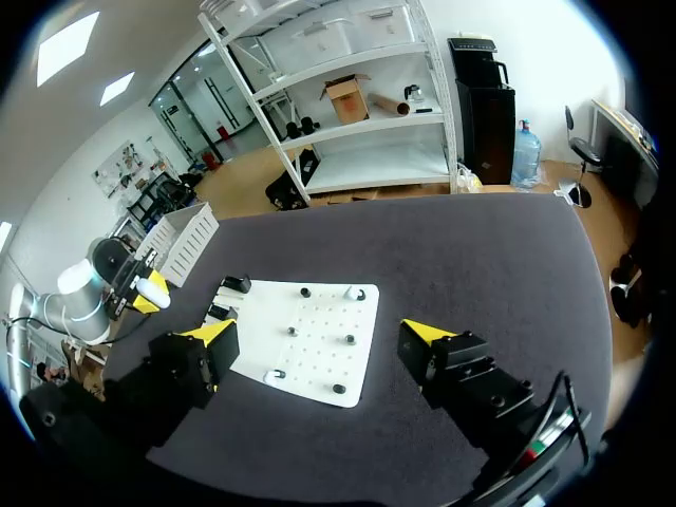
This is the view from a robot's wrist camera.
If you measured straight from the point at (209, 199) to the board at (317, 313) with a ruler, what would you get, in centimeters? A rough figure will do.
320cm
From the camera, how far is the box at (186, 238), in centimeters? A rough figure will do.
48cm
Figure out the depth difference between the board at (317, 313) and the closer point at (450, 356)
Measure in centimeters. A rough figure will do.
23cm
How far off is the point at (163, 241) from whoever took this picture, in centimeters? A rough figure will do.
67cm
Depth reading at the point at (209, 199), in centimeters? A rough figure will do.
291cm
